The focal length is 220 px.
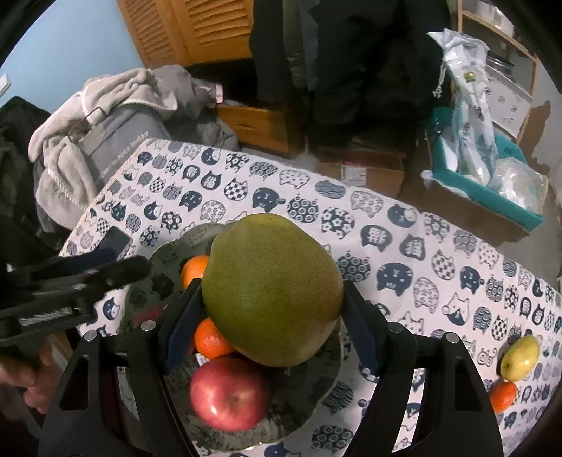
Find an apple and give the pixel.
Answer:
(230, 394)

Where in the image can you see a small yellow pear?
(520, 357)

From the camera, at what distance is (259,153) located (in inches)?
34.44

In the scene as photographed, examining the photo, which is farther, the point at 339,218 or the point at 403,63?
the point at 403,63

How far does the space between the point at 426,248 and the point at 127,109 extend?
0.622m

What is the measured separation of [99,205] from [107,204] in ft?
0.095

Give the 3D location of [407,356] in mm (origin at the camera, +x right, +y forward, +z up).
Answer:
(45, 52, -43)

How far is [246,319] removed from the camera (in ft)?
0.269

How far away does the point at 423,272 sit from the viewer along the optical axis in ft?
0.629

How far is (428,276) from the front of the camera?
0.190m

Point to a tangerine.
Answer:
(502, 396)

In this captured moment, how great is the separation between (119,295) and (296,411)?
0.957ft

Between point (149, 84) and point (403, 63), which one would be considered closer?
point (403, 63)

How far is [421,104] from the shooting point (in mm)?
343

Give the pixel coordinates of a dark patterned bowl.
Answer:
[165, 250]

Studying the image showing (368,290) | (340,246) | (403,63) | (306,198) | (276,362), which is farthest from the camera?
(403,63)

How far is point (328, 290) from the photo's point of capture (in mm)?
89

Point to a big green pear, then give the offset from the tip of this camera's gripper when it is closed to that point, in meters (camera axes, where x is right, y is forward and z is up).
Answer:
(270, 292), offset (-0.001, -0.049, 0.012)

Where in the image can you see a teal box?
(485, 190)

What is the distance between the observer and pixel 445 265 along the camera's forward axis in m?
0.194

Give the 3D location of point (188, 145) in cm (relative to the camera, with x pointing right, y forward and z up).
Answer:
(-15.6, 36.7, 15.4)

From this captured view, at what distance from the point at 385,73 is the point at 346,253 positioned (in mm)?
438

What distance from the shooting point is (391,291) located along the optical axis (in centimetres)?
19.0
